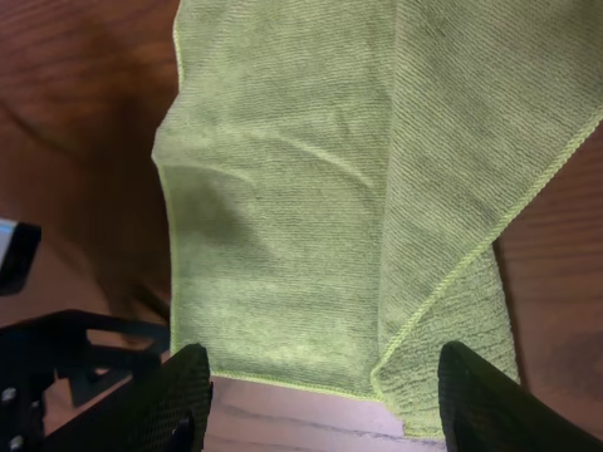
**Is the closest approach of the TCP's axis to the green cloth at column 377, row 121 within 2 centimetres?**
No

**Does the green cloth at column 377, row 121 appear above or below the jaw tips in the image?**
Above

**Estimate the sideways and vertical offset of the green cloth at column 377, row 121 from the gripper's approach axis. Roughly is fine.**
Right by 3 centimetres, up by 3 centimetres

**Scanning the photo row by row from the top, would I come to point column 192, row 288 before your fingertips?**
Yes

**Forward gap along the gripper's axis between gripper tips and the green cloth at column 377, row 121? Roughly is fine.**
15 centimetres

